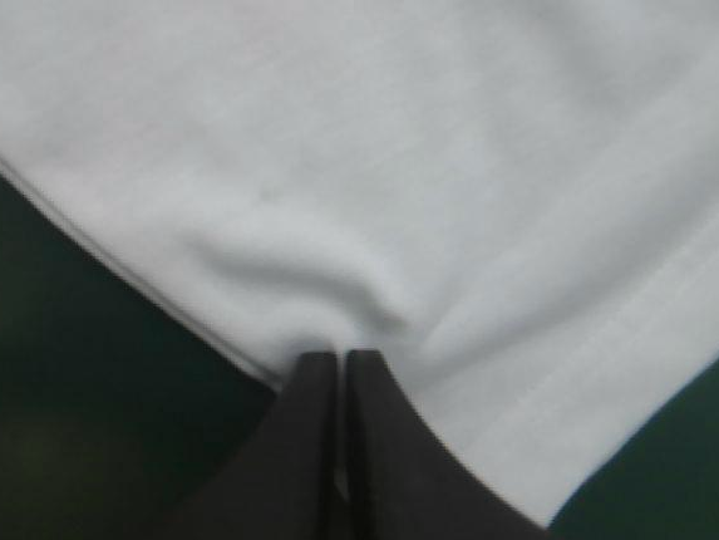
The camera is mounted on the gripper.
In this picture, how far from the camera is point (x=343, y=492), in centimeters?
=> 12.5 cm from the camera.
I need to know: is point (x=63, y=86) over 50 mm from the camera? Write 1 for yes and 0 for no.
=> 1
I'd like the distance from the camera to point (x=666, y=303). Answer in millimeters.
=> It's roughly 132 mm from the lens.
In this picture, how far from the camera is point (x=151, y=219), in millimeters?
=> 101 mm, roughly.
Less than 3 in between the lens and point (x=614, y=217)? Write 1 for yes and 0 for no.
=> 0
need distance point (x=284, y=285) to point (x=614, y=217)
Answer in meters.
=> Looks like 0.066 m.
